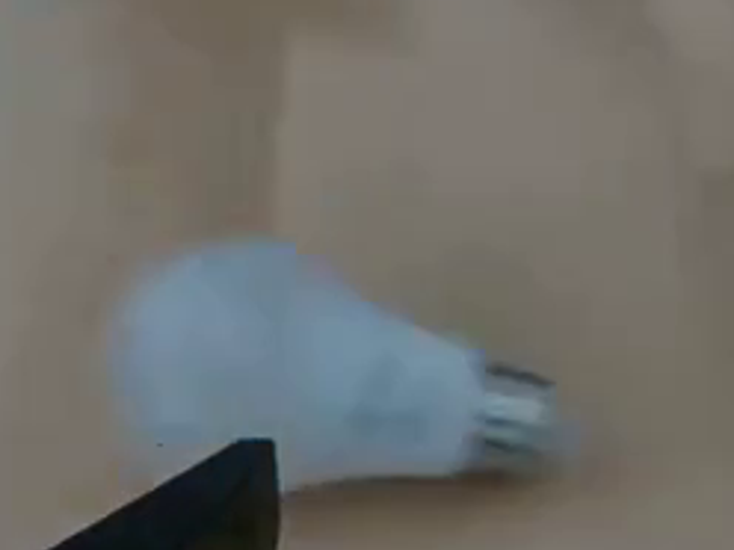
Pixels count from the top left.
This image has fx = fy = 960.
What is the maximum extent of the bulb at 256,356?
3.6 inches
